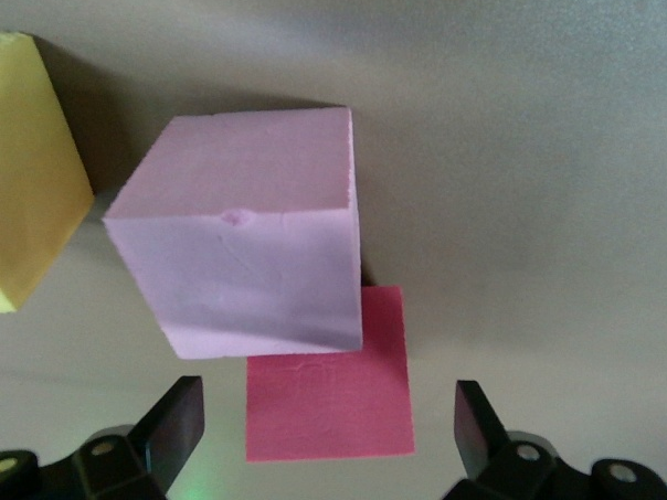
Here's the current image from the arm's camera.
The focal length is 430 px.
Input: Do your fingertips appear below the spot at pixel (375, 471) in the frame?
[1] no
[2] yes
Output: 1
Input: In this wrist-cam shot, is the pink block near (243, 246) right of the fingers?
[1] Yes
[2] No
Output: 2
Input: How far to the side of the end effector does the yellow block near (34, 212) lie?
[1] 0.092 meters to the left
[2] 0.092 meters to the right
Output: 1
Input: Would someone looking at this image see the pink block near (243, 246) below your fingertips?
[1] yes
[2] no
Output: 2
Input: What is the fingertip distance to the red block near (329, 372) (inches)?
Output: 0.6 inches.
